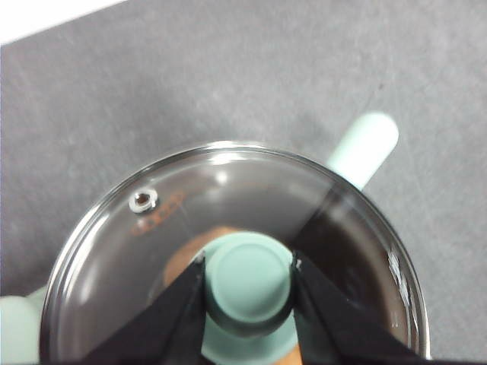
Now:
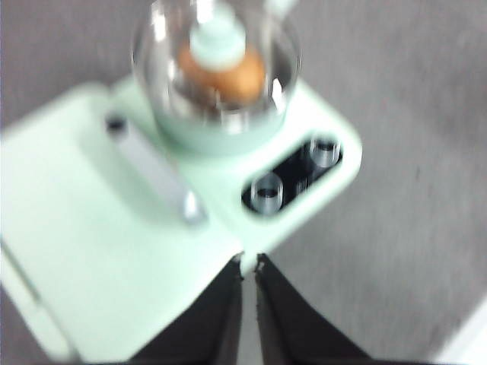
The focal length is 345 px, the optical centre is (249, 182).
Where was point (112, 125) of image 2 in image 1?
out of view
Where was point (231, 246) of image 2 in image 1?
out of view
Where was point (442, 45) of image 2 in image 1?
out of view
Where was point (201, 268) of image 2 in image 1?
out of view
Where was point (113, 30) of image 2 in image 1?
[99, 152]
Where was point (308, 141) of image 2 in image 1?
out of view
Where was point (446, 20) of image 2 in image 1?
out of view
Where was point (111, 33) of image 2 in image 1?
[95, 157]
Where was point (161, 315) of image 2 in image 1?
out of view
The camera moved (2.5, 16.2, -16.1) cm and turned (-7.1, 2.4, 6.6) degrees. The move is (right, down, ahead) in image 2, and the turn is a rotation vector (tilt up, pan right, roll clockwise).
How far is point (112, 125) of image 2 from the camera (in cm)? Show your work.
Match in image 1: out of view, so can't triangulate
Estimated depth: about 30.7 cm
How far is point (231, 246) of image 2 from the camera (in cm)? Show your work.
Match in image 1: out of view, so can't triangulate
Estimated depth: about 31.3 cm
